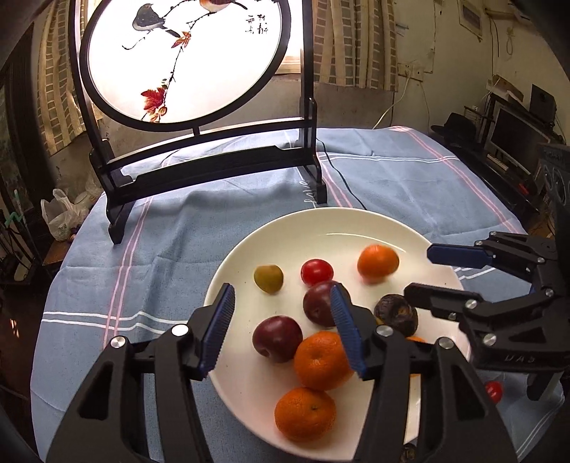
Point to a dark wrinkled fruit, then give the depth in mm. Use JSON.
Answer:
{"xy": [395, 314], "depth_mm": 163}

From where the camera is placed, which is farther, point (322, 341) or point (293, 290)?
point (293, 290)

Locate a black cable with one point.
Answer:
[342, 178]

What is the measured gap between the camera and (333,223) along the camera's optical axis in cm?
25.2

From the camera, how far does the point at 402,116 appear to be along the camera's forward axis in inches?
35.99

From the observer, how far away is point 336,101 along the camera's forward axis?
2.899 feet

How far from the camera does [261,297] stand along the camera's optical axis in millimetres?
207

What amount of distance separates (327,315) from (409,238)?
141 millimetres

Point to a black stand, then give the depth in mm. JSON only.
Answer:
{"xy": [214, 167], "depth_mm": 321}

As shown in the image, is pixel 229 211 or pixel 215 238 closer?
pixel 215 238

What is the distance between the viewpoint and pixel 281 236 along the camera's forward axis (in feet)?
0.79

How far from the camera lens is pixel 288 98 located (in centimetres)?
85.8

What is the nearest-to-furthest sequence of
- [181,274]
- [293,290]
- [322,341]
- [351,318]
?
1. [351,318]
2. [322,341]
3. [293,290]
4. [181,274]

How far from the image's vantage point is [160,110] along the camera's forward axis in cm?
23.4

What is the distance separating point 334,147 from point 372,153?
0.09 metres

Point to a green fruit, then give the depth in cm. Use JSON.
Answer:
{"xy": [269, 277], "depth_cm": 19.7}

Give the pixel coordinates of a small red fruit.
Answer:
(494, 391)

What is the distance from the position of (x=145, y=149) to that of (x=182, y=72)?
0.13m

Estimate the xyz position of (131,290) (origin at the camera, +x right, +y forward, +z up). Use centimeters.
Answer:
(-18.2, 21.5, -6.8)

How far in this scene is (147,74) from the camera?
0.19 metres

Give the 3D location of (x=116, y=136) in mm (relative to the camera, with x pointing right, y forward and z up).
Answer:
(-827, 781, 489)

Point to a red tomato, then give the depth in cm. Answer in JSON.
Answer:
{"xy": [316, 271], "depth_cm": 19.8}

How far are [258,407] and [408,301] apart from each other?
13.3 centimetres
